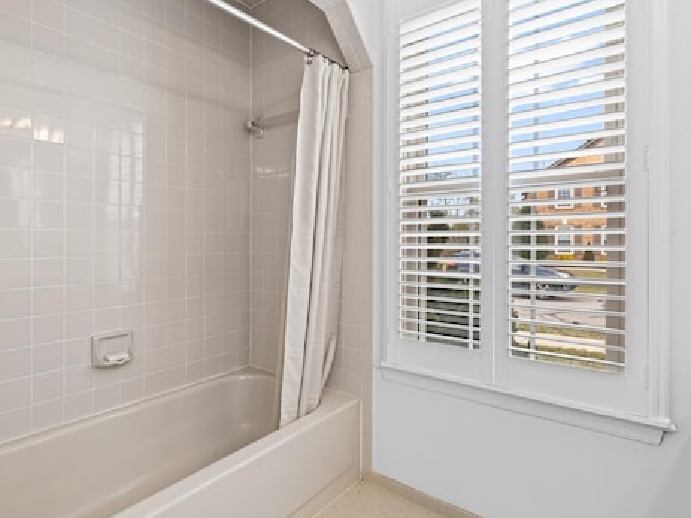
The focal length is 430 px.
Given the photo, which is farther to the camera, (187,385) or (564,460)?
(187,385)

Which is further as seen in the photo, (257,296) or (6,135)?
(257,296)

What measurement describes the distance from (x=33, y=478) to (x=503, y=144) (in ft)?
7.02

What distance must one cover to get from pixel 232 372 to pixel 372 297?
3.17 ft

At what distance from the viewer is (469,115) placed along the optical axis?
169cm

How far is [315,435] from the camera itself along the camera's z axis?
1780 millimetres

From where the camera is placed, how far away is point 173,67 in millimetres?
1977

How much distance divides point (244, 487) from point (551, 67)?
1784 millimetres

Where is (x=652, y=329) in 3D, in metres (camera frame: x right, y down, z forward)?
(0.93, 0.21, 1.39)

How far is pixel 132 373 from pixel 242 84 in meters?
1.63

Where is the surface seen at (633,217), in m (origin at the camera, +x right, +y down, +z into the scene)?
(0.89, -0.13, 1.41)

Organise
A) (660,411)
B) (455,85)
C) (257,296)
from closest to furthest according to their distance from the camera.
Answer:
1. (660,411)
2. (455,85)
3. (257,296)

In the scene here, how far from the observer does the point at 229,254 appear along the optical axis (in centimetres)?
231

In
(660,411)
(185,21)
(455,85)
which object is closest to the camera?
(660,411)

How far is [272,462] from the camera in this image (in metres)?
1.57

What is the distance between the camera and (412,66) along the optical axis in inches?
71.1

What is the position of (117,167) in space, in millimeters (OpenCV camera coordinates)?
(-1002, -399, 1770)

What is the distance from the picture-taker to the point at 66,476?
5.26 feet

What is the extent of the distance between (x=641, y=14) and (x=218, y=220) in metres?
1.89

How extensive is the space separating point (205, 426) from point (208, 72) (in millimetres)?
1836

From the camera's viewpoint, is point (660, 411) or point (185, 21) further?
point (185, 21)

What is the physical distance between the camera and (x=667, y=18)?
135 cm

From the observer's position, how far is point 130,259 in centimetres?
184
